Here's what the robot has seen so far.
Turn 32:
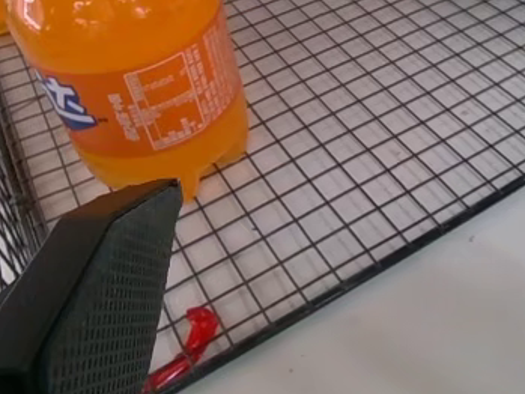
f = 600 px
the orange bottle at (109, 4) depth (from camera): 161 mm
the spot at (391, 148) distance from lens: 219 mm
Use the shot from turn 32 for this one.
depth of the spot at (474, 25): 254 mm
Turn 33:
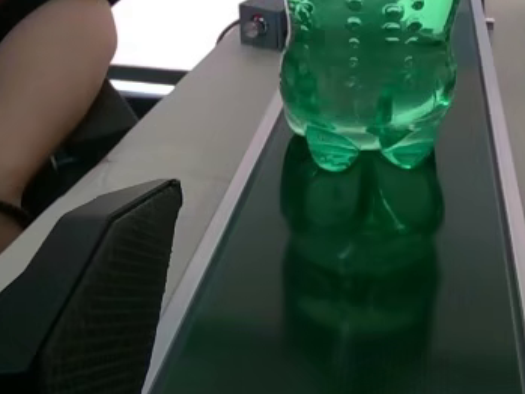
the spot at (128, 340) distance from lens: 82 mm
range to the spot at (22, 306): 67 mm
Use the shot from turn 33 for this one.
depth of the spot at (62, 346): 65 mm
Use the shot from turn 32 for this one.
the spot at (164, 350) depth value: 184 mm
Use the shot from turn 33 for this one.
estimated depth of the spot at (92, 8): 520 mm
